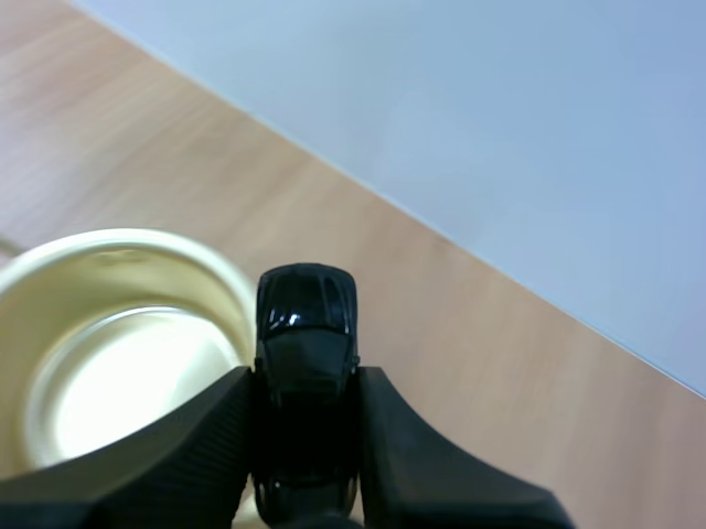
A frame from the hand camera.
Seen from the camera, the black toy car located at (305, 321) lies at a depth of 11.2 cm.
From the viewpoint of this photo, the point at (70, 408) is 25.4 cm away.
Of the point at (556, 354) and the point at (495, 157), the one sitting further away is the point at (556, 354).
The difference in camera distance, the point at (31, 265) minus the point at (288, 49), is -8.6 cm.
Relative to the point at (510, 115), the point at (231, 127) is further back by 13.1 cm.
